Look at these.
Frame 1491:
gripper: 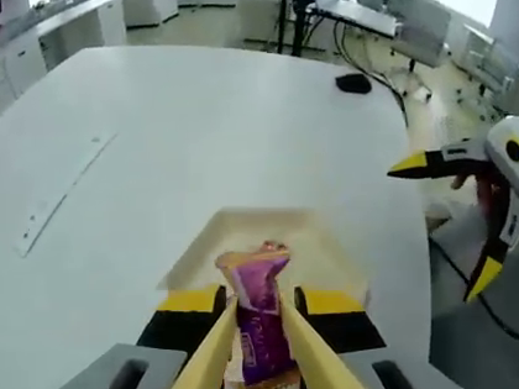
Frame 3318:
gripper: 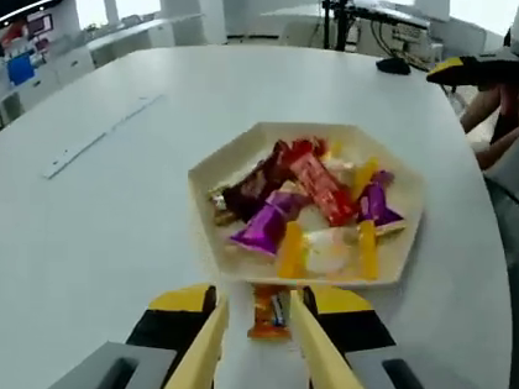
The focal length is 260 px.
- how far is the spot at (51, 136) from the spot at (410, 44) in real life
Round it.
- Around 172 in.
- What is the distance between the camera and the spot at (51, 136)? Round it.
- Around 16 in.
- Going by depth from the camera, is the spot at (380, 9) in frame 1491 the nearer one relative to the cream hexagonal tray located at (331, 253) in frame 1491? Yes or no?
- No.
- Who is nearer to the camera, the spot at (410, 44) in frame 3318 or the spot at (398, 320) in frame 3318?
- The spot at (398, 320) in frame 3318.
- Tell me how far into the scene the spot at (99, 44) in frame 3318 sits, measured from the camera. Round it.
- Around 83 in.
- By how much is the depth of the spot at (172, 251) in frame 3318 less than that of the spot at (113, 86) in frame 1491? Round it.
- 14 in.
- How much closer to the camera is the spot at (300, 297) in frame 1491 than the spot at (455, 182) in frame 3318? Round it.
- 6 in.
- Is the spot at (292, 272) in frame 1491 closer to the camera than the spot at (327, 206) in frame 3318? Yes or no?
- No.
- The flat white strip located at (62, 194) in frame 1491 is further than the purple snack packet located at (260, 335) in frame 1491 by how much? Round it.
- Around 10 in.
